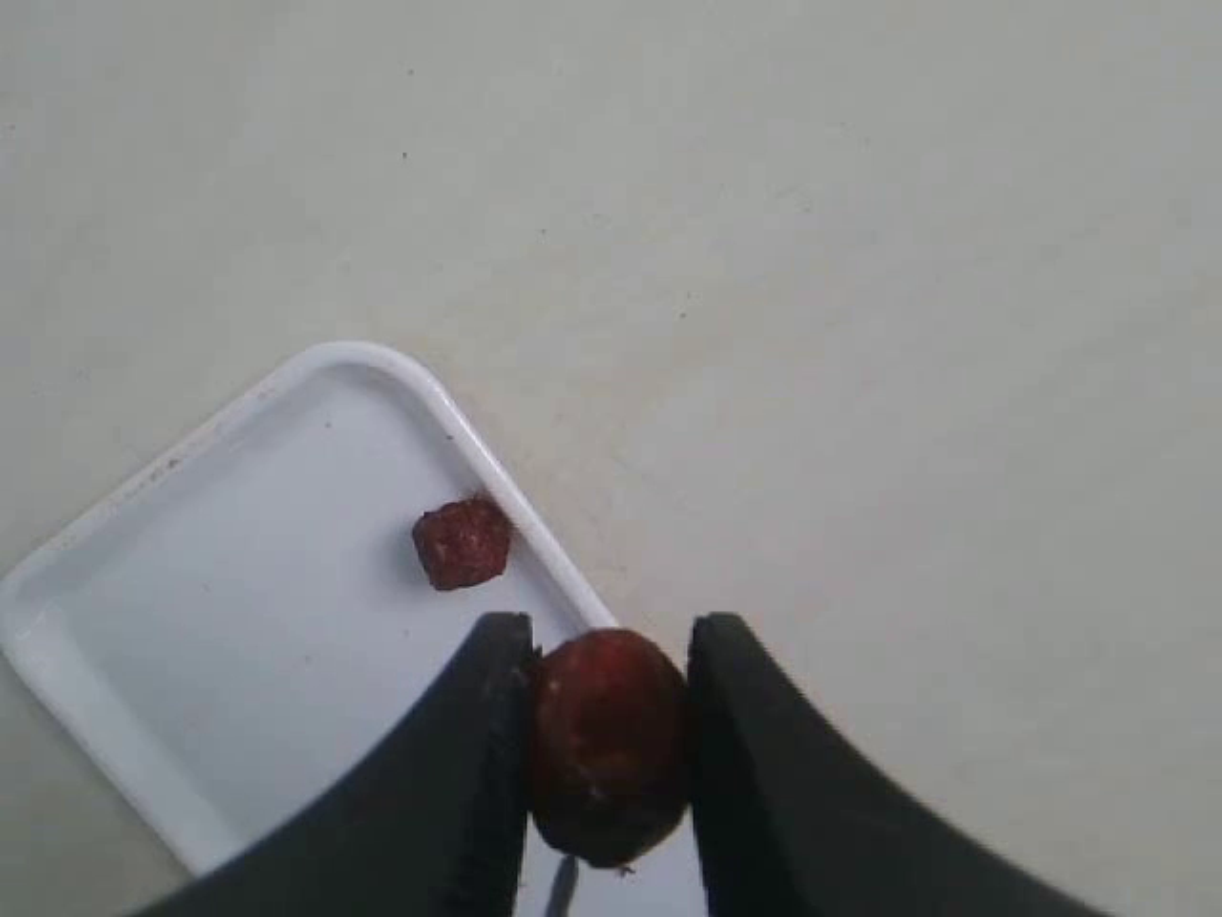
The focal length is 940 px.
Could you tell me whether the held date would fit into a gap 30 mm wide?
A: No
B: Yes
B: Yes
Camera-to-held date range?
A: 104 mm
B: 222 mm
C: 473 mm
A: 104 mm
